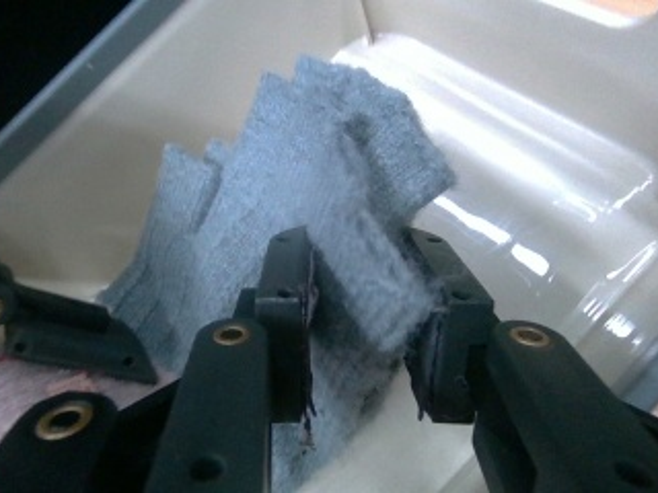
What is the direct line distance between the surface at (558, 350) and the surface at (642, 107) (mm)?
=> 133mm.
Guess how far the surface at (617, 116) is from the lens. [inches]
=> 6.6in.
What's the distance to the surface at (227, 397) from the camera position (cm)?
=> 5.6cm.
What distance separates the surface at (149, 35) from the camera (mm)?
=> 170mm.
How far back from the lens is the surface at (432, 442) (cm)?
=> 16.0cm.
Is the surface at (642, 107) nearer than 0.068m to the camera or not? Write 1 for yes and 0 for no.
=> 0
